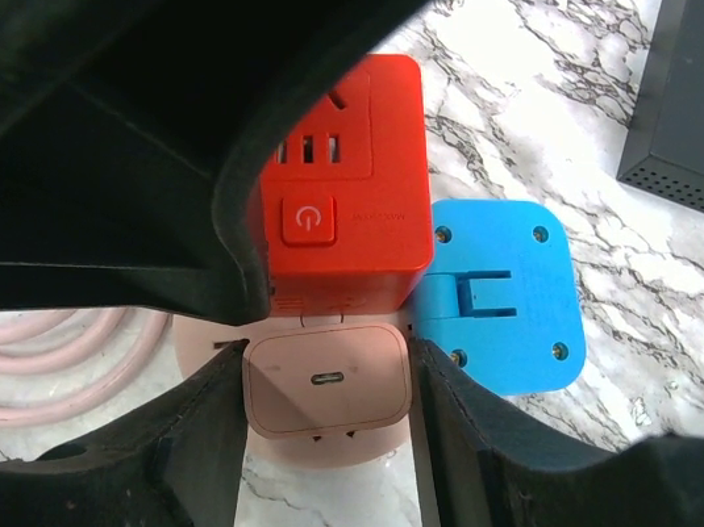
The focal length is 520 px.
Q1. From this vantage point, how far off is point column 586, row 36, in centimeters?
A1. About 24.6 centimeters.

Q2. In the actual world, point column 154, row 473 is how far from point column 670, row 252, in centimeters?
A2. Close to 22.6 centimeters.

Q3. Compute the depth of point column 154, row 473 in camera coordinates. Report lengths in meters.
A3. Depth: 0.070 meters.

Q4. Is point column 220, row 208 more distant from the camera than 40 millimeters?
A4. yes

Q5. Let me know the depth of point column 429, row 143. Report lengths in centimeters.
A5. I'd estimate 22.7 centimeters.

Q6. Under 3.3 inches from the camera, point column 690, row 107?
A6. no

